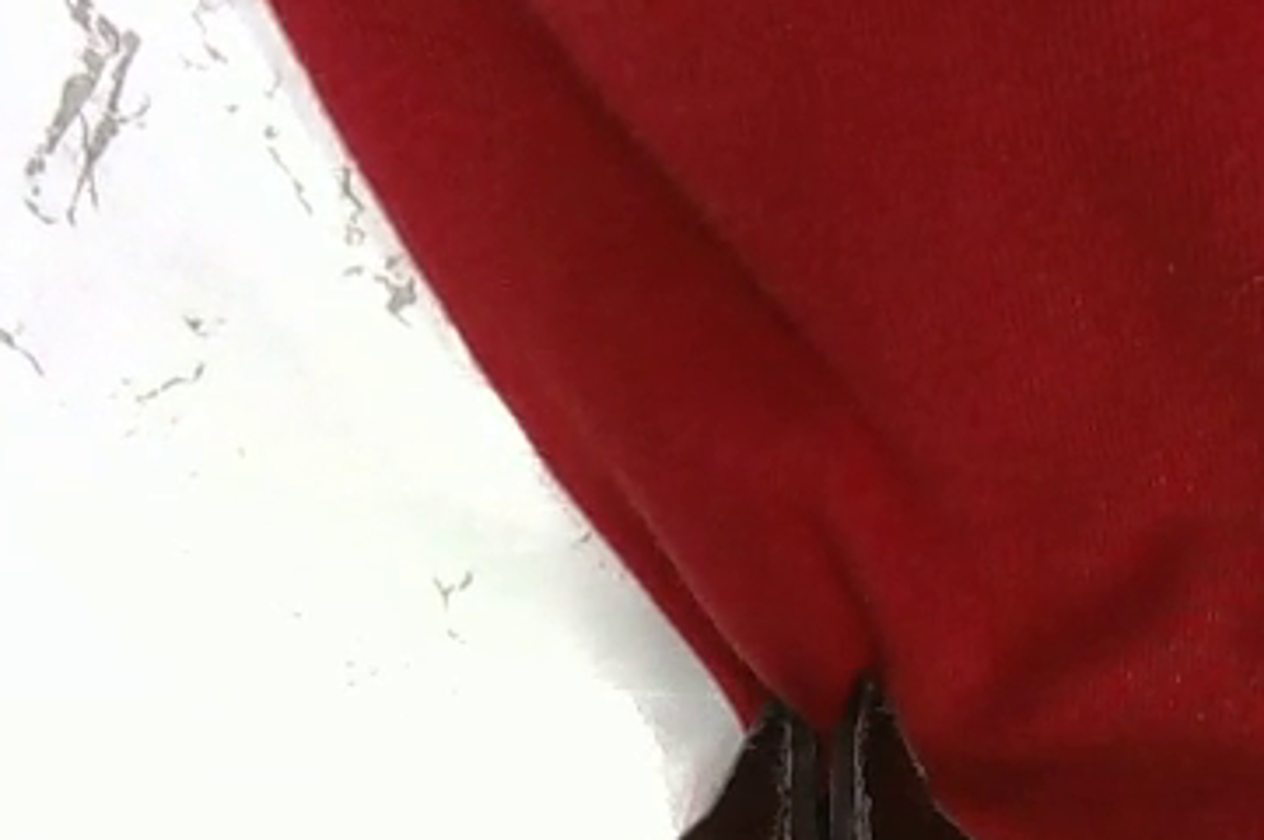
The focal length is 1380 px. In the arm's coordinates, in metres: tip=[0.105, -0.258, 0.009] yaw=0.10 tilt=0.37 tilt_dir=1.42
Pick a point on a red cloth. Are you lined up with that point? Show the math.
Red cloth: at (1220, 250)
Spot straight below the gripper: (823, 733)
Gap right in the picture ~ 0.034 m
Gap up in the picture ~ 0.055 m
Picture right, in the arm's axes = (cos(yaw), sin(yaw)) = (cos(0.10), sin(0.10)) = (0.995, 0.100)
Picture up, in the arm's axes = (-sin(yaw), cos(yaw)) = (-0.100, 0.995)
Move = gap right * picture right + gap up * picture up = 0.034 * (0.995, 0.100) + 0.055 * (-0.100, 0.995) = (0.028, 0.058) m
New position = tip + move = (0.105, -0.258) + (0.028, 0.058) = (0.133, -0.200) m
Length of the move = sqrt(0.028**2 + 0.058**2) = 0.064 m
Lined up (within 0.02 m)? 0.064 >= 0.02, so no
